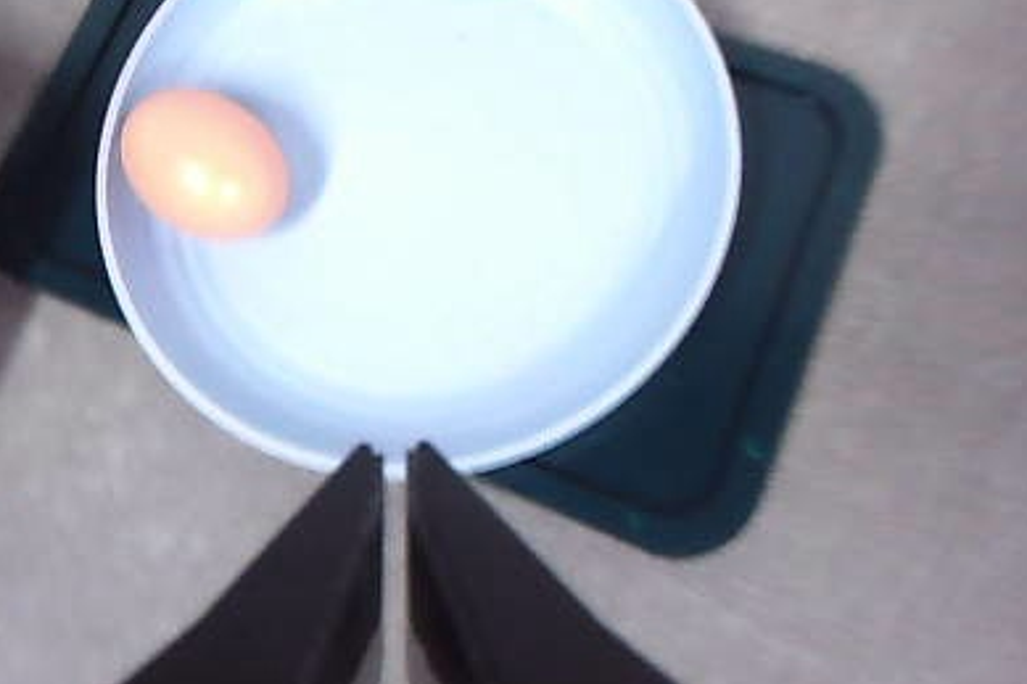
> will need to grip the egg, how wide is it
0.050m
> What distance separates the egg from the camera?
0.361m
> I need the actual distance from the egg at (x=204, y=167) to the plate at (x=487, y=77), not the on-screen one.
0.099m
